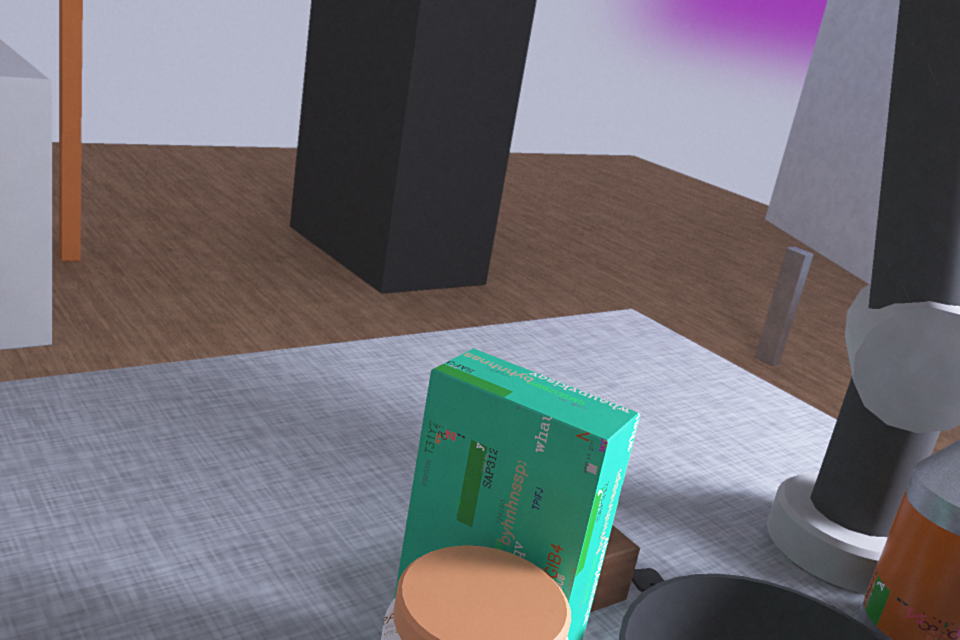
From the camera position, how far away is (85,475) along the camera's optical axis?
2.010 ft

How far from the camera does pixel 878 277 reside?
1.979 ft

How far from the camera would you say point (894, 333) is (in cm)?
58.0

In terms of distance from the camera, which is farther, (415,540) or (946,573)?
(946,573)

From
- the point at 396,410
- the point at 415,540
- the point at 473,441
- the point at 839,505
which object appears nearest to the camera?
the point at 473,441

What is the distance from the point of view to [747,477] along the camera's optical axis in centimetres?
76.3

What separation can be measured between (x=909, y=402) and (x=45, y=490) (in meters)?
0.550

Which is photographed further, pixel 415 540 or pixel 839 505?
pixel 839 505

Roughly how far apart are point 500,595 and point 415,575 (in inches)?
1.47

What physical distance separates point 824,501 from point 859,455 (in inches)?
1.84

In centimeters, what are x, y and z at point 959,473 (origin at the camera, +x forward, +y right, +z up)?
(53.6, 27.6, -8.8)

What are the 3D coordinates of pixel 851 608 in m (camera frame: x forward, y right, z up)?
(0.617, 0.246, -0.191)

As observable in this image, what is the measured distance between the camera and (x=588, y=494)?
0.406 meters

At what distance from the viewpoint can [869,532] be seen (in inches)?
25.10

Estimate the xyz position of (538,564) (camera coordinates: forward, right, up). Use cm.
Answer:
(42.8, 2.7, -11.2)

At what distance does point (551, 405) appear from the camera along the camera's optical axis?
0.418 metres

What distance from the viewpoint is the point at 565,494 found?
412 mm

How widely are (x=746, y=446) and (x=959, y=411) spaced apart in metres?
0.249

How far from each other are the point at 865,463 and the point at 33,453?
1.835ft

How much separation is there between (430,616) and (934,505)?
12.86 inches

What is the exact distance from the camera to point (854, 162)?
4.614m

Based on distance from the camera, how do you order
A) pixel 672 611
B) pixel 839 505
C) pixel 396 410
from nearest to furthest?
pixel 672 611, pixel 839 505, pixel 396 410

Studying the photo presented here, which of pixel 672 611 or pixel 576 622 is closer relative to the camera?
pixel 576 622
